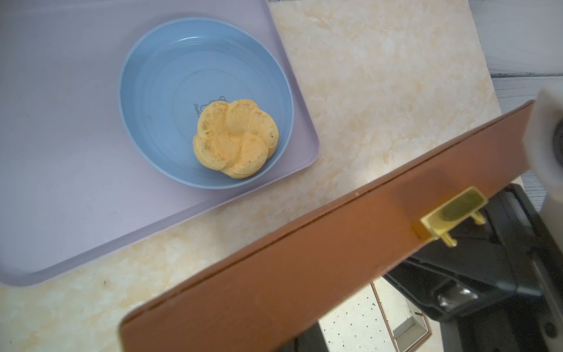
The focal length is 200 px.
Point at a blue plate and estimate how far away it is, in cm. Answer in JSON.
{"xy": [196, 61], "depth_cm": 25.1}
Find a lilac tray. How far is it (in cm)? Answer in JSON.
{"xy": [86, 198], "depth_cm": 21.4}
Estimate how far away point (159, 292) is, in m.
0.231
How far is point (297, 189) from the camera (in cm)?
28.9
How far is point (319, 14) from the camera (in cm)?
32.0
